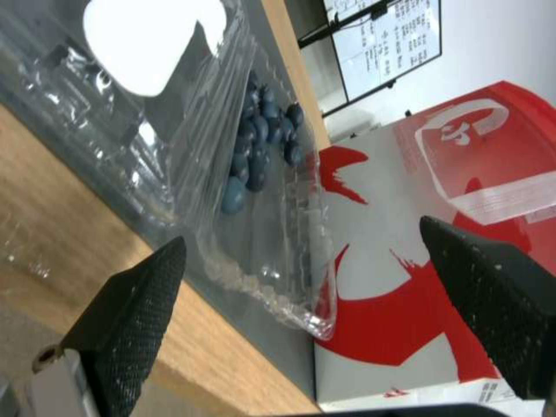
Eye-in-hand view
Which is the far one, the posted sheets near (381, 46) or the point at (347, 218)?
the posted sheets near (381, 46)
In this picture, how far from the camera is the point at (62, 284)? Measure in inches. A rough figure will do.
4 in
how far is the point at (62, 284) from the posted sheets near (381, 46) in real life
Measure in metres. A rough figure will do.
2.75 m
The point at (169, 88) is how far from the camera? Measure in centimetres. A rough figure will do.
16 cm
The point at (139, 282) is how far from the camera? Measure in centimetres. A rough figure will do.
8 cm
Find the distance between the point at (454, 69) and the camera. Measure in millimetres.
2615 mm
